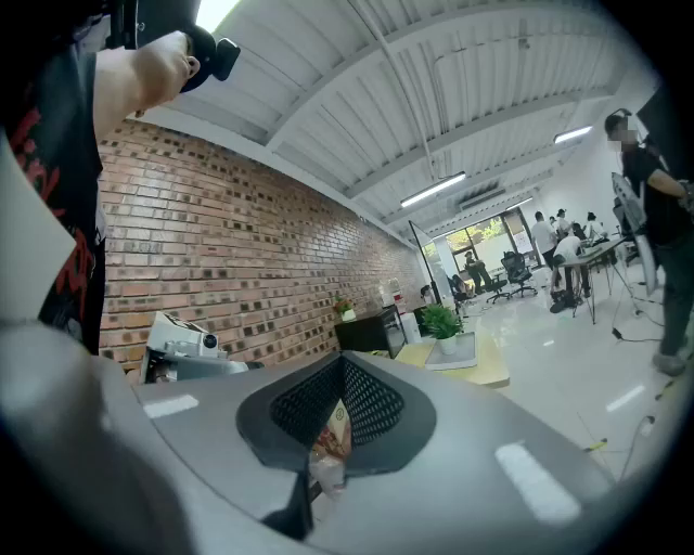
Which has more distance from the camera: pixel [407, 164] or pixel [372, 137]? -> Pixel [407, 164]
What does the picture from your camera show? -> It shows a fisheye view past a grey gripper with dark mesh jaws into a large room with a brick wall, potted plants and several people.
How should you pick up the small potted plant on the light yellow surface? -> Gently by its pot, keeping it upright.
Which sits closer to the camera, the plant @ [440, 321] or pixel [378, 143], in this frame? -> The plant @ [440, 321]
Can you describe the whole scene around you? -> You are in a bright, open workspace with a brick wall on the left, a white ribbed ceiling with strip lights and a shiny pale floor. Close by are a person's raised arm, a whitish device and a green potted plant on a light yellow surface. Farther back, several people stand or work near tables and office chairs, with large windows behind them.
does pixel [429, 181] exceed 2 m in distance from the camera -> Yes
